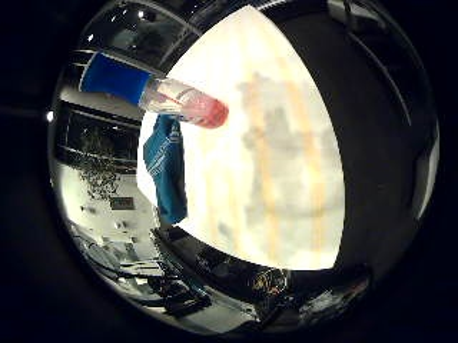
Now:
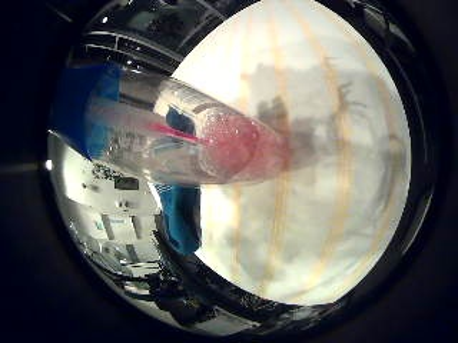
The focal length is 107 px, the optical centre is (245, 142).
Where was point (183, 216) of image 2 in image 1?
[171, 178]
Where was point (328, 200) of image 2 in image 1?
[251, 128]
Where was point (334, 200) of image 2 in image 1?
[254, 127]
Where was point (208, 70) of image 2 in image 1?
[186, 81]
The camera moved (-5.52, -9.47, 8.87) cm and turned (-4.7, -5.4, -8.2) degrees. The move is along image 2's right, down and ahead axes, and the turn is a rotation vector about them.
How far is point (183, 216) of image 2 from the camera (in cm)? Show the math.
Same point in image 1: (171, 178)
Lens distortion: too large to triangulate
Depth by eye ≈ 15.9 cm
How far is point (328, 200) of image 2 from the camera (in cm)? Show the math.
Same point in image 1: (251, 128)
Lens distortion: too large to triangulate
Depth by eye ≈ 8.4 cm
